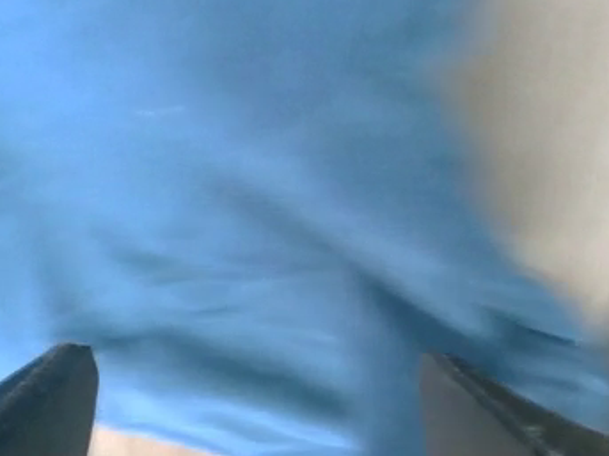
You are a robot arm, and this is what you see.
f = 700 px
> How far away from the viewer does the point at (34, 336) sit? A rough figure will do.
The camera is 274 millimeters from the point at (34, 336).
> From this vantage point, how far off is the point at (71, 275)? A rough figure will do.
It's 256 millimeters away.
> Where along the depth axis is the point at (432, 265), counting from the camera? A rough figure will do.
I'd say 208 millimeters.
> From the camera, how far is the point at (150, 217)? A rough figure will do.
229 millimeters from the camera.
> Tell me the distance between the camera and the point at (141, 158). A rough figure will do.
The depth is 217 millimeters.
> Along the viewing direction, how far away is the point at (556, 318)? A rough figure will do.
Maybe 213 millimeters.
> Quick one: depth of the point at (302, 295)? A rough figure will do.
The point at (302, 295) sits about 223 millimeters away.
